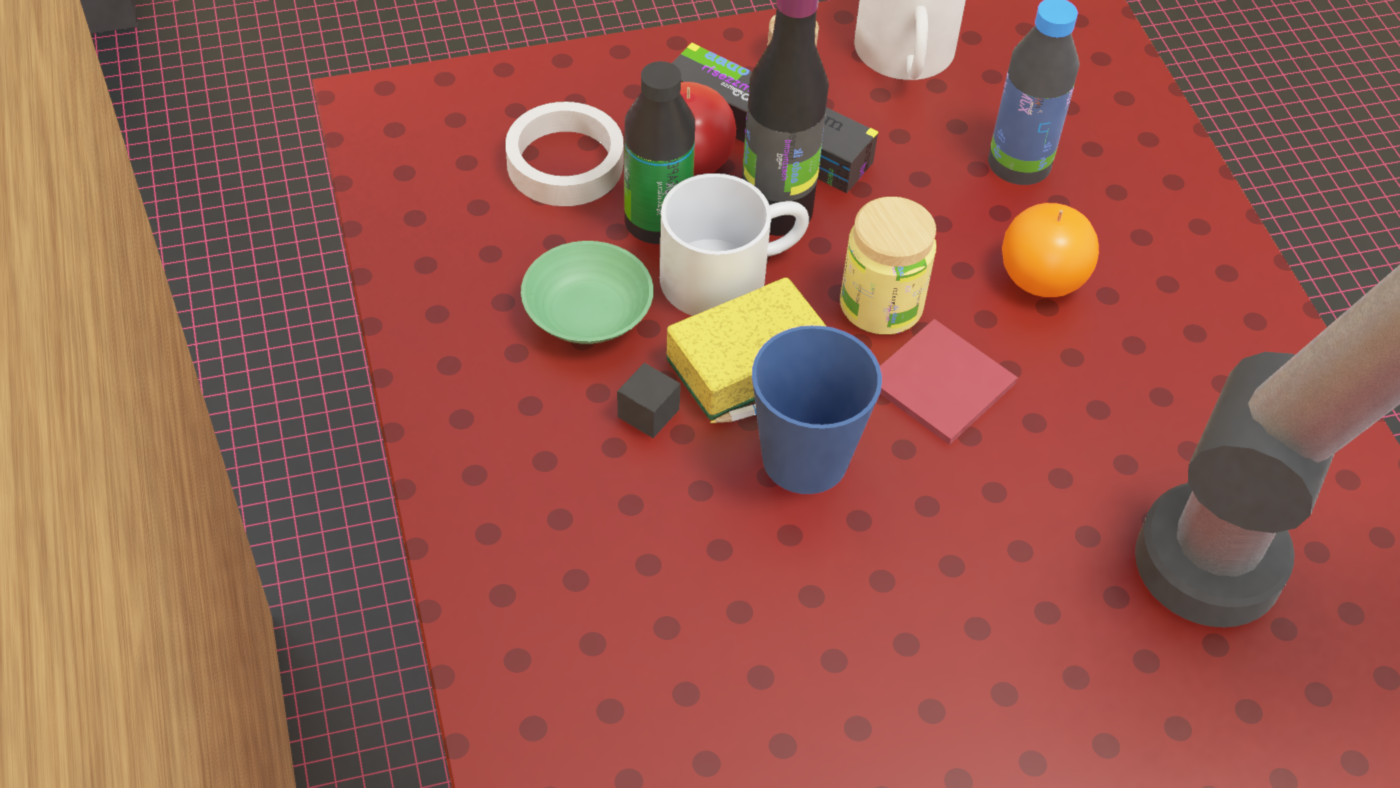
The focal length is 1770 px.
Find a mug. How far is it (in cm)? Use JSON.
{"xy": [719, 227], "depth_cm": 140.6}
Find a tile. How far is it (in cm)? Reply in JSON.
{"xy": [943, 381], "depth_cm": 133.3}
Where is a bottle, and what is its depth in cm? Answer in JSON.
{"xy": [656, 148], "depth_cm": 133.2}
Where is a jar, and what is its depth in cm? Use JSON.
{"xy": [888, 265], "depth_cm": 130.3}
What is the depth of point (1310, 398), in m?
1.049
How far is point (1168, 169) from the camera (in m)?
1.489
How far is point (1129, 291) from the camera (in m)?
1.405
